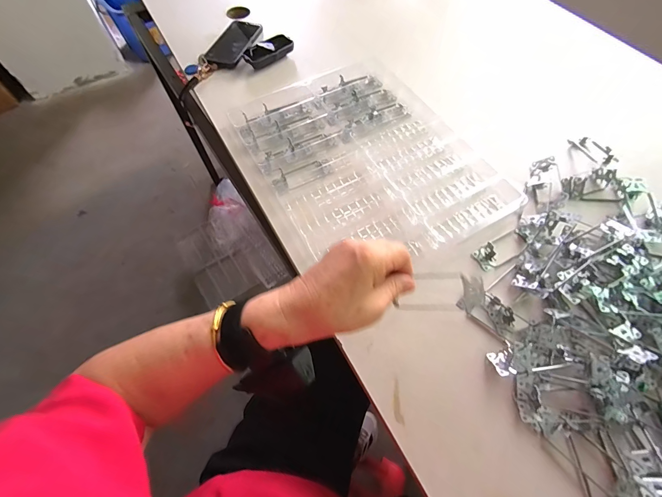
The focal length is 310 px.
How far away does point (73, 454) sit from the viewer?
0.209 m

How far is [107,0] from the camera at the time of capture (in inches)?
65.00

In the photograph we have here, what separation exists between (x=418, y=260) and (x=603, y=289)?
0.230 metres

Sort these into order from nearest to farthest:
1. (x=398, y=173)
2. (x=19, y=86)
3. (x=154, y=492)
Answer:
(x=398, y=173)
(x=154, y=492)
(x=19, y=86)

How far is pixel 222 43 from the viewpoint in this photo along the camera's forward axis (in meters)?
0.695

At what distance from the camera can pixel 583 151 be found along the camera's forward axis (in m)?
0.550

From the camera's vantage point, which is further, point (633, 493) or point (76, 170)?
point (76, 170)

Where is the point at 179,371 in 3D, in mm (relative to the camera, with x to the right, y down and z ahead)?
(-135, 110, 277)

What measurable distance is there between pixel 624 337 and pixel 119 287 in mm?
1523

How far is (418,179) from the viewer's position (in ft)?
1.723

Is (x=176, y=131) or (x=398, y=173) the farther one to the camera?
(x=176, y=131)

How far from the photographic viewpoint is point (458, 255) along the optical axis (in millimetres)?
469

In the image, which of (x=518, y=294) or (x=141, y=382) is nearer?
(x=141, y=382)

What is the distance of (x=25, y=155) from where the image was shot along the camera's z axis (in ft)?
4.853

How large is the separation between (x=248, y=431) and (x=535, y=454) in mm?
383

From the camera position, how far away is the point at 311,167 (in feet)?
1.757

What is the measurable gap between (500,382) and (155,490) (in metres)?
0.773

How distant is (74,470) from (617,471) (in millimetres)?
500

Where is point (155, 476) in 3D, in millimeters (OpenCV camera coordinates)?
(-396, 515, 702)

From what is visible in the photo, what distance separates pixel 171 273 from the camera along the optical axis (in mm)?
1347

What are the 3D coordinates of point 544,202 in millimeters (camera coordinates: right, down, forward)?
(341, -74, 496)

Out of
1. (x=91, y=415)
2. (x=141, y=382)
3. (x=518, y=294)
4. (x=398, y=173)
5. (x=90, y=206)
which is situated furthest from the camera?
(x=90, y=206)

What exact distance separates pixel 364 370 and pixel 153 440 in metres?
0.621
